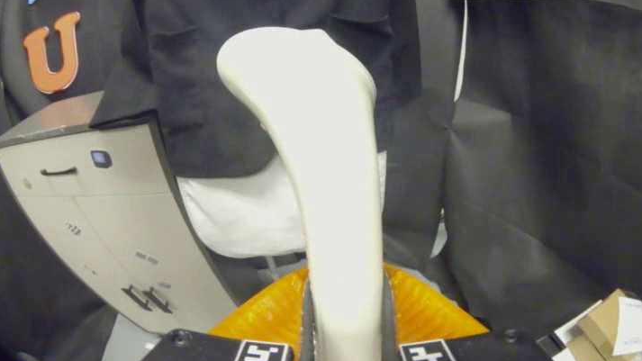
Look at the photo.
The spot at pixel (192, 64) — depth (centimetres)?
32.2

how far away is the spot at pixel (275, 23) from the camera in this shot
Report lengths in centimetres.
31.7

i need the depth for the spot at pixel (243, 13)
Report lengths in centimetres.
30.4

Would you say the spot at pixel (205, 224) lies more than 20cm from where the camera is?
Yes.

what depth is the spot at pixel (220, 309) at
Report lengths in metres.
0.682

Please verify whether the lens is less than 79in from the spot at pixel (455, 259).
Yes.

